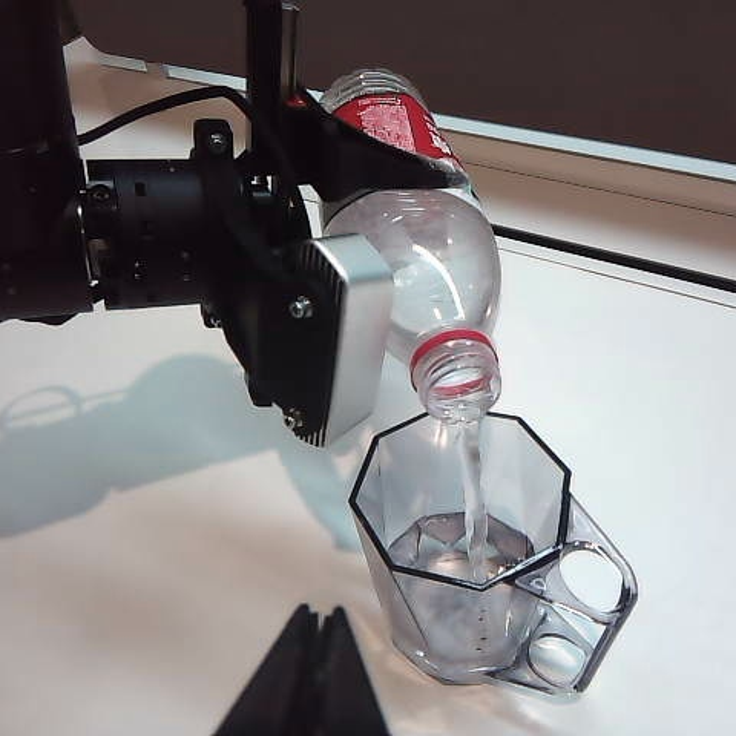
How far is the bottle from where the fingertips are in centimetres?
Answer:
16.4 cm
